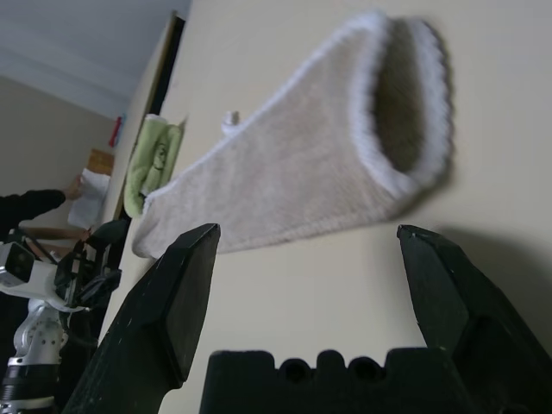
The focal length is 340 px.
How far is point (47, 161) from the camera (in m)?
2.240
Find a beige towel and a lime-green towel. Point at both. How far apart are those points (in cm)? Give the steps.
Beige towel: pixel (378, 88), depth ≈ 17.5 cm
Lime-green towel: pixel (156, 151), depth ≈ 57.7 cm
Offset in the image plane ≈ 25.4 cm
Depth offset = 57.7 − 17.5 = 40.2 cm
Straight-line distance = √(offset in the image plane² + depth offset²) = √(25.4² + 40.2²) = 47.6 cm
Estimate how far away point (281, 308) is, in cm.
21.2
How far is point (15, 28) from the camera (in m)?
1.859
